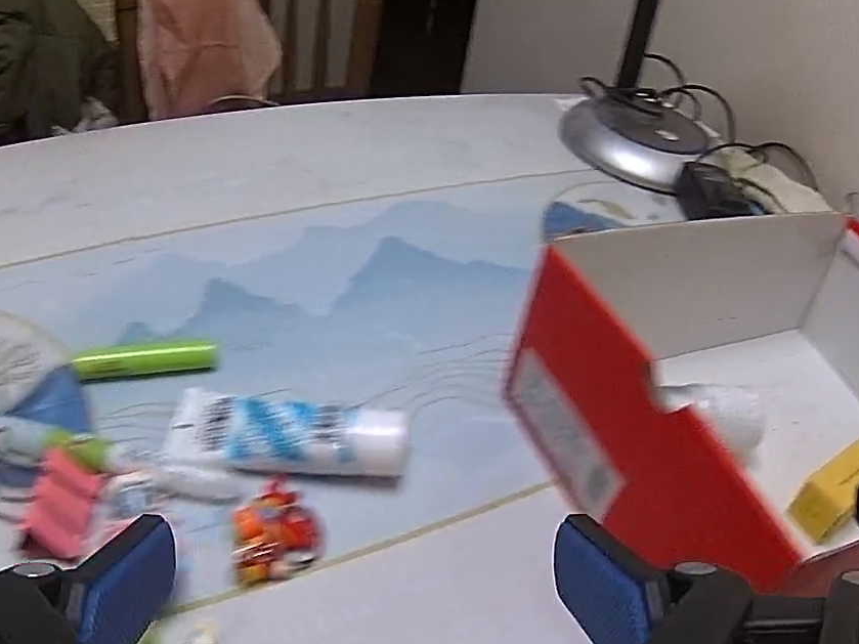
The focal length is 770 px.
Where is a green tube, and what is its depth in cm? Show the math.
Position in the image: (148, 357)
Opposite edges: (72, 367), (217, 352)
Apparent size = sqrt((217 - 72)^2 + (367 - 352)^2) = 146 px
Physical size: about 8.5 cm
Distance from the camera = focal length * physical size / apparent size = 770 * 8.5 / 146 = 44.8 cm
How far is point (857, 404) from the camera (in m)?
0.485
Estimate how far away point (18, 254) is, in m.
0.509
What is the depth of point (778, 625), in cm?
8.5
